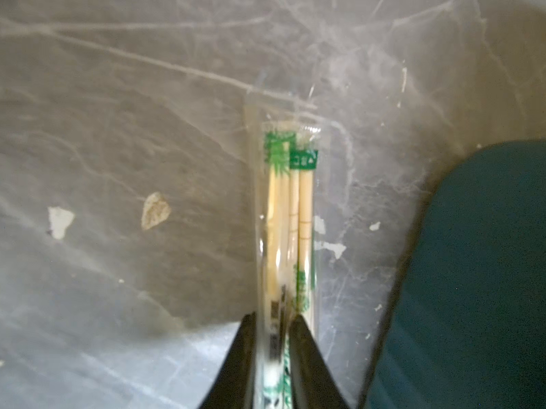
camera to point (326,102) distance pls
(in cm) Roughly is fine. About 9 centimeters.
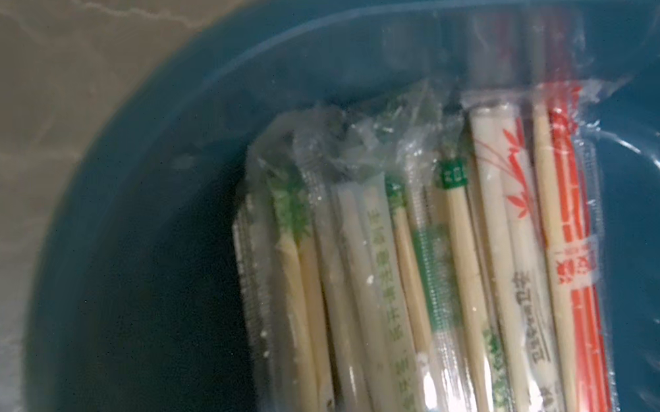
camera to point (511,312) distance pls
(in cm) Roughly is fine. About 10 centimeters.
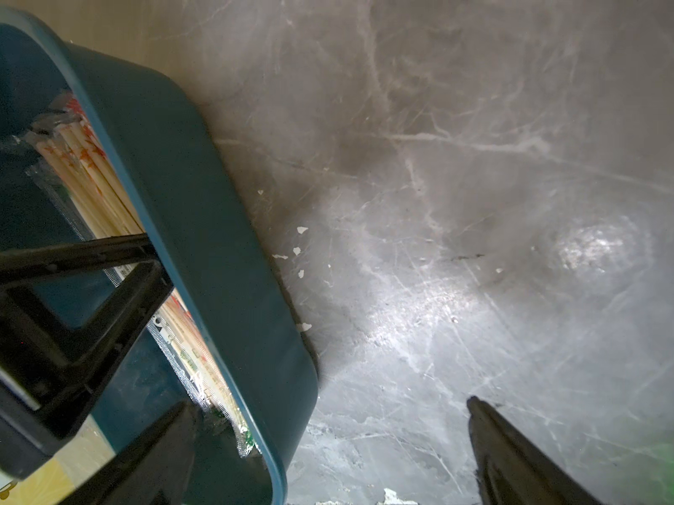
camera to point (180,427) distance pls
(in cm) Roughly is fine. About 9 centimeters.
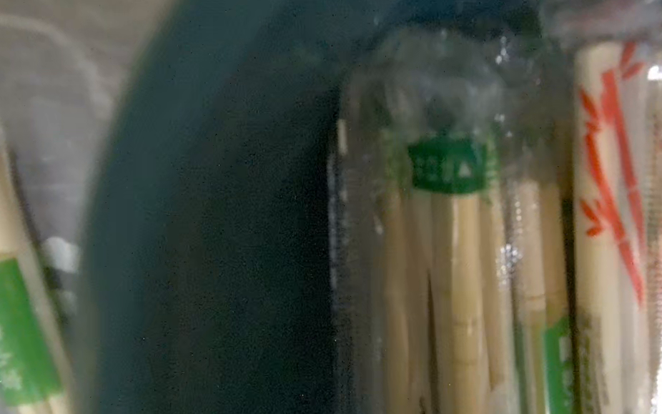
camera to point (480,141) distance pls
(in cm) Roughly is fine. About 7 centimeters.
